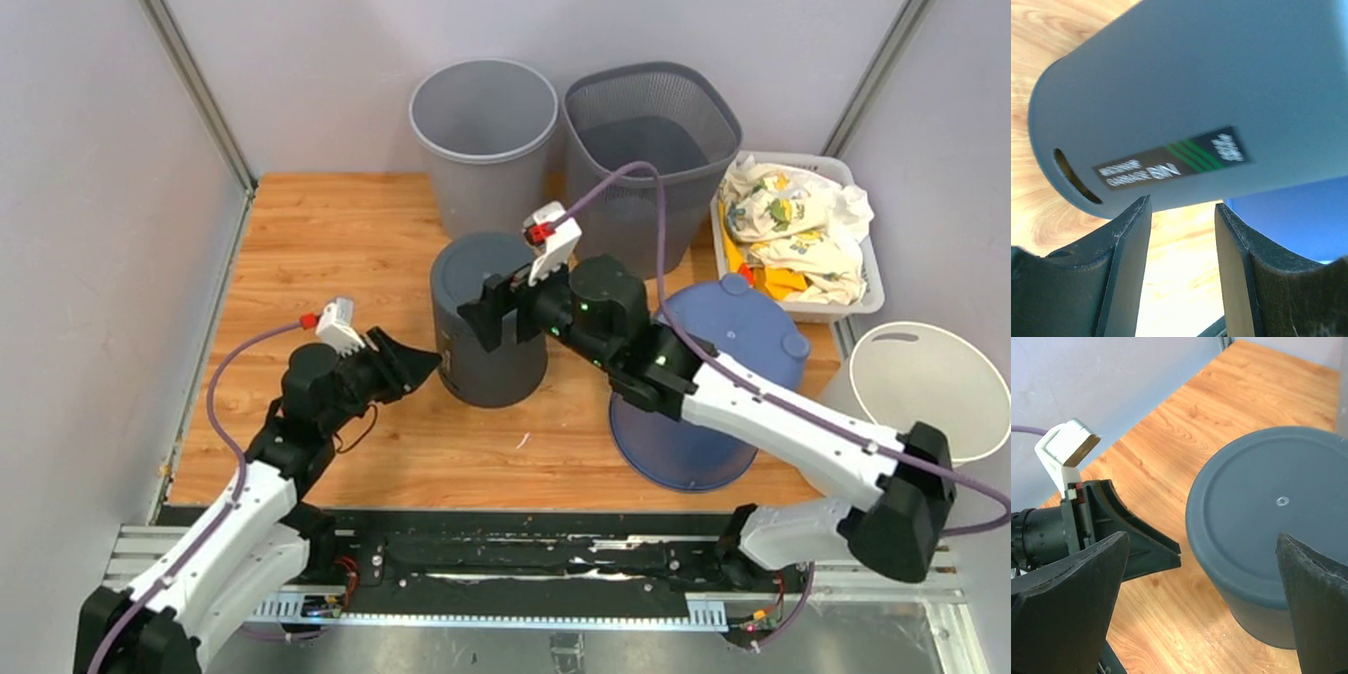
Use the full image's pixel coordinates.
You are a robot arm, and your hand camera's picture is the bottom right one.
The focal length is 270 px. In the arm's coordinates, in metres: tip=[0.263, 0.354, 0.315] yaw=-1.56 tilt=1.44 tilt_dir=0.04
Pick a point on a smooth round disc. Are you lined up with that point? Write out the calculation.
Smooth round disc: pixel (1292, 516)
Where the gripper would land, going straight down: (1221, 571)
Offset right in the picture: about 0.055 m
Offset up in the picture: about 0.036 m
Picture right, in the arm's axes = (cos(yaw), sin(yaw)) = (cos(-1.56), sin(-1.56)) = (0.011, -1.000)
Picture up, in the arm's axes = (-sin(yaw), cos(yaw)) = (1.000, 0.011)
Move = offset right * picture right + offset up * picture up = 0.055 * (0.011, -1.000) + 0.036 * (1.000, 0.011) = (0.037, -0.055) m
Goal = tip + move = (0.263, 0.354) + (0.037, -0.055) = (0.300, 0.299) m
Distance to move = sqrt(0.037^2 + (-0.055)^2) = 0.066 m
Lined up (within 0.02 m)? 0.066 >= 0.02, so no
